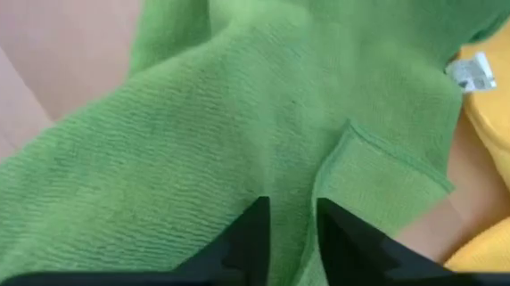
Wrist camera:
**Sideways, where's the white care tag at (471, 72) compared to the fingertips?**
97 millimetres right or so.

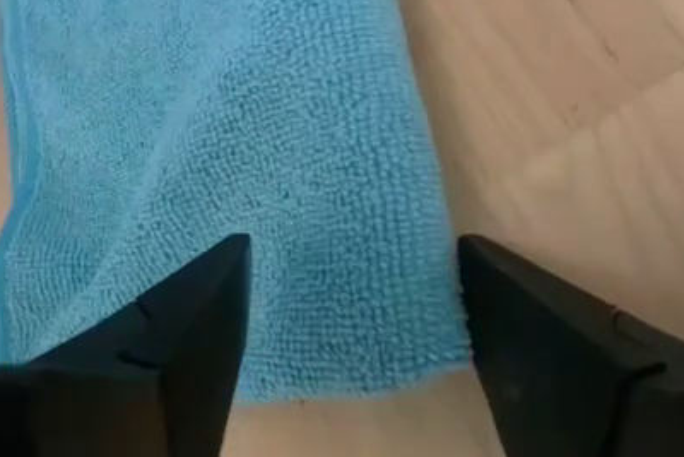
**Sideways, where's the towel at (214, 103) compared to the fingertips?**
32 millimetres left or so.

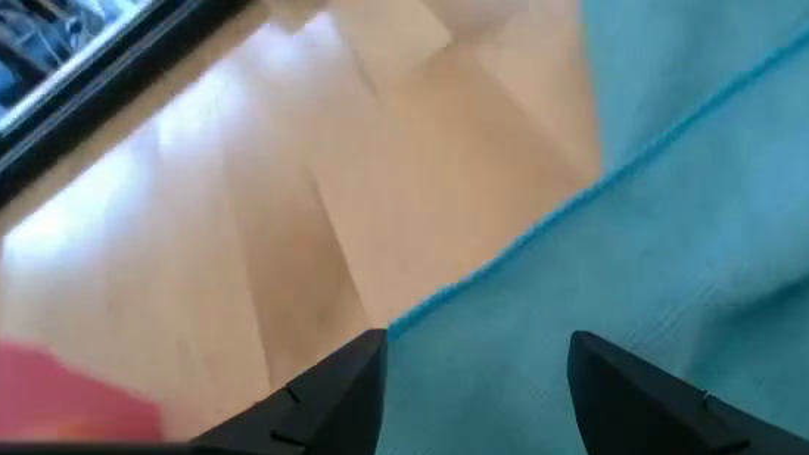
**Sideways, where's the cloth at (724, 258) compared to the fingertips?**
68 millimetres right or so.

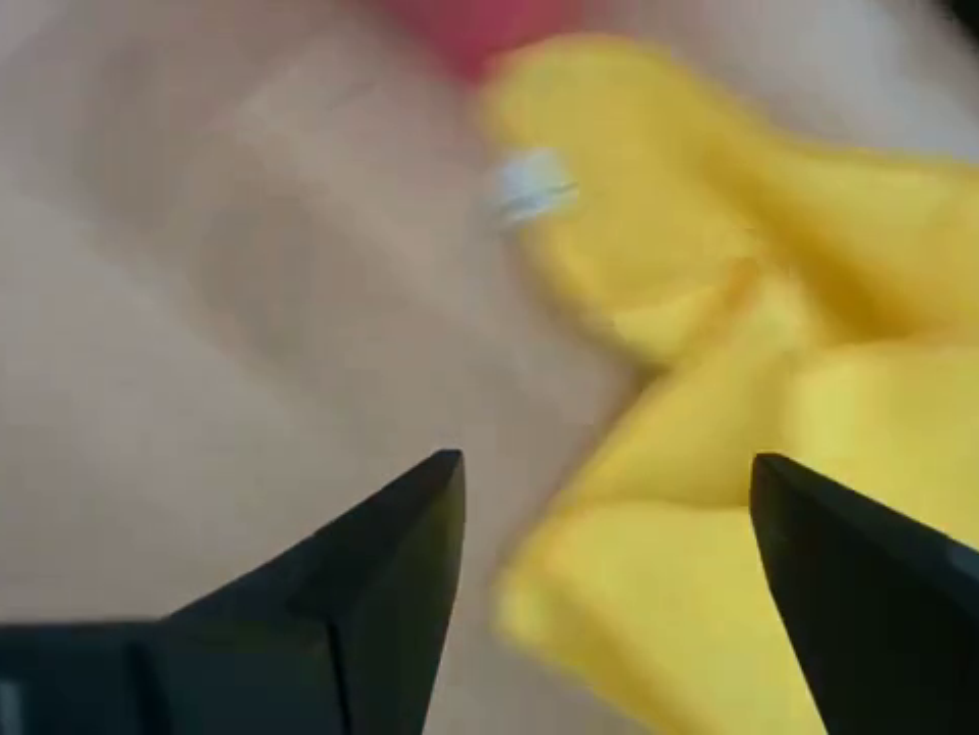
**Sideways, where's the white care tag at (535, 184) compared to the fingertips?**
19 millimetres left or so.

